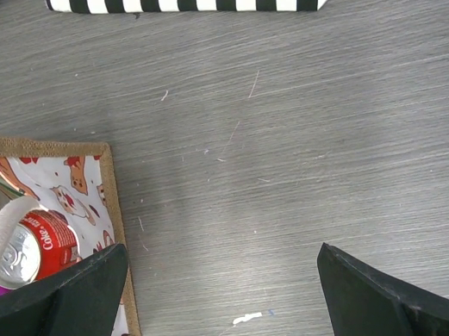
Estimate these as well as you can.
What's the spacing between the jaw tips and the red can near (x=42, y=249)? [centimeters] No need to be exact. roughly 18 centimetres
Find: distance between gripper tips and the bag near (x=67, y=180). [centimeters] No need to be exact. roughly 20 centimetres
How far to the side of the end effector does the small white scrap near (x=249, y=316) lie? [centimeters] No need to be exact. right by 3 centimetres
In gripper-forward terms, how far away is the small white scrap near (x=249, y=316) from the tips? [centimeters] No need to be exact. roughly 6 centimetres
